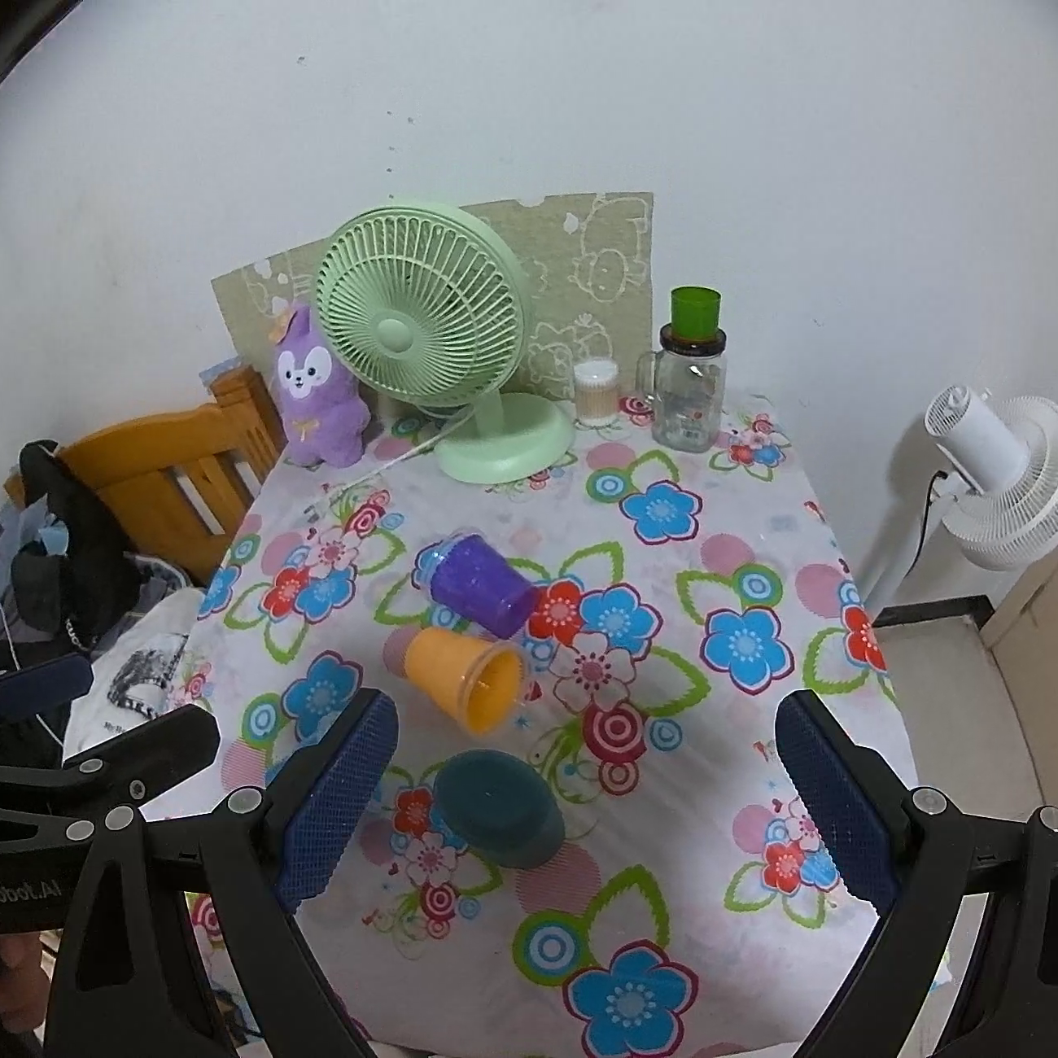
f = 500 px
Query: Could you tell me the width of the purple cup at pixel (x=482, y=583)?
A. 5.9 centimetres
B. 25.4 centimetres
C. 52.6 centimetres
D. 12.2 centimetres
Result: A. 5.9 centimetres
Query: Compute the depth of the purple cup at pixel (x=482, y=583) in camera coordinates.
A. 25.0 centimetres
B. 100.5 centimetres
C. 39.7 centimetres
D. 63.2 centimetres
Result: C. 39.7 centimetres
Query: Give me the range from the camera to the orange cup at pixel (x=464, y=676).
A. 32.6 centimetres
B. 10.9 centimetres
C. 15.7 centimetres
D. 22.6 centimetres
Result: A. 32.6 centimetres
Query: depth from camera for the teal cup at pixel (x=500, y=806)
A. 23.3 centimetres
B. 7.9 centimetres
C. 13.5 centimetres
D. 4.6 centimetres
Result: A. 23.3 centimetres
